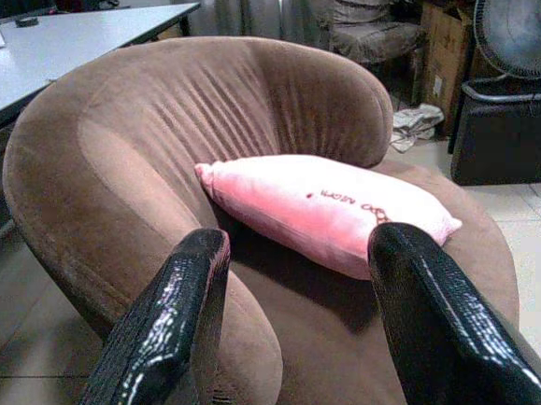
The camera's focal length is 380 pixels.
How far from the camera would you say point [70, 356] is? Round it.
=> 98cm.
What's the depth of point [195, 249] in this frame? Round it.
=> About 8cm.
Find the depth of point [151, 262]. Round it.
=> Around 37cm.
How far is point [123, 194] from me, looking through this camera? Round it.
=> Roughly 42cm from the viewpoint.
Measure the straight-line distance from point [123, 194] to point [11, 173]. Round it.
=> Straight line: 14cm.
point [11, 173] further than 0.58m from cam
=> Nope
